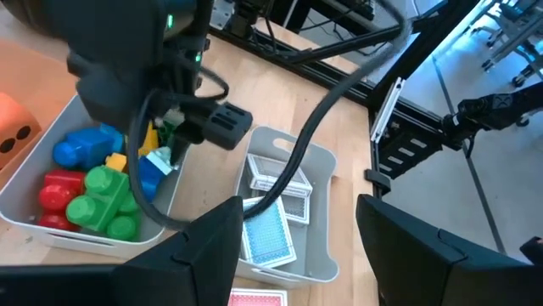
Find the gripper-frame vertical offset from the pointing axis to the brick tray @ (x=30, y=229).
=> 8.2 centimetres down.
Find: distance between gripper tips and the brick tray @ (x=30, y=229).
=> Around 25.2 centimetres.
